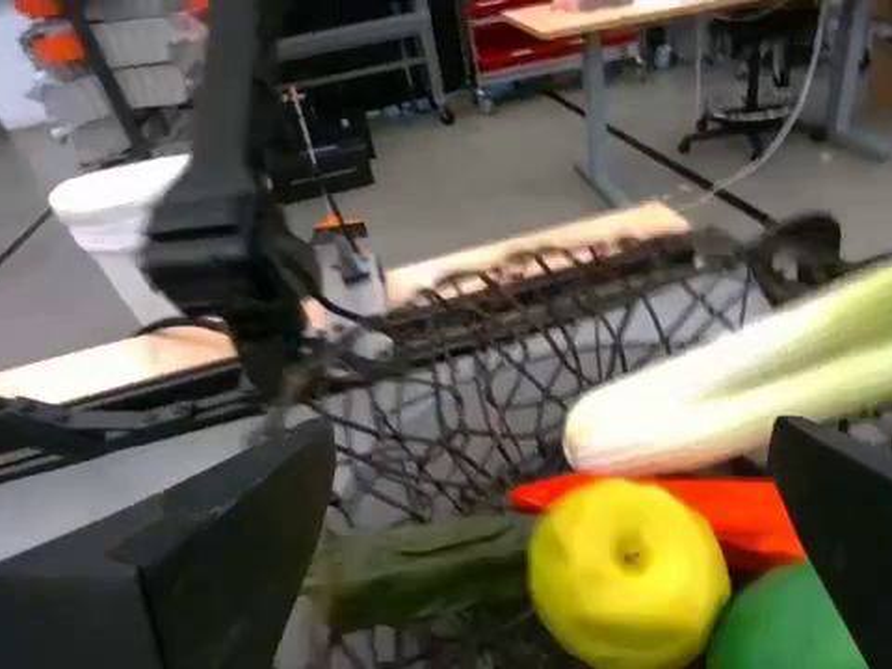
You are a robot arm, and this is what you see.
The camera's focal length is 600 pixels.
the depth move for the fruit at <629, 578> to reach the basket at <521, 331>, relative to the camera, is farther
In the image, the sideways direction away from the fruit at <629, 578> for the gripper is left.
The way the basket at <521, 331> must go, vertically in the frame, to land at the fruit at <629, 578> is down.
